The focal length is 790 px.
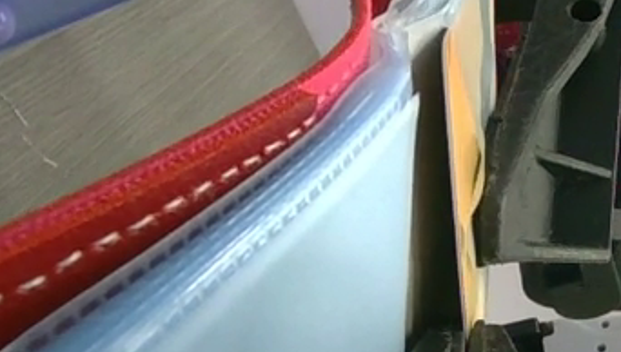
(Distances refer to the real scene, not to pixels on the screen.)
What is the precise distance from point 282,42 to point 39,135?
1.021 ft

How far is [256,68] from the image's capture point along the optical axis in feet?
2.004

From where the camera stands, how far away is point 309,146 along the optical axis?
9.3 centimetres

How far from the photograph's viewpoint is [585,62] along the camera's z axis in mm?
202

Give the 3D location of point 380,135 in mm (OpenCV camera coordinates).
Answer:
(9, -5, 99)

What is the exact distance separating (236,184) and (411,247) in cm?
3.4

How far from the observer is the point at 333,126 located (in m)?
0.097

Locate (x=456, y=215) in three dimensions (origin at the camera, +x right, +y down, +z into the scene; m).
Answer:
(0.023, 0.006, 0.123)

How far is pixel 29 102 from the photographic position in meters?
0.390

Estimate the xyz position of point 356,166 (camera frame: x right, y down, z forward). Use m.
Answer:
(0.006, -0.001, 0.096)

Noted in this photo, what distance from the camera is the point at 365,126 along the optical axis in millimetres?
97

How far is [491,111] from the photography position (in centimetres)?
15.8

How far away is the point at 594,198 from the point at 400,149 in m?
0.113

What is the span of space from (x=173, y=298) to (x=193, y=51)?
1.549ft

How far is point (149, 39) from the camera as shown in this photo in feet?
1.628

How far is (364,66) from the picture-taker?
103 mm
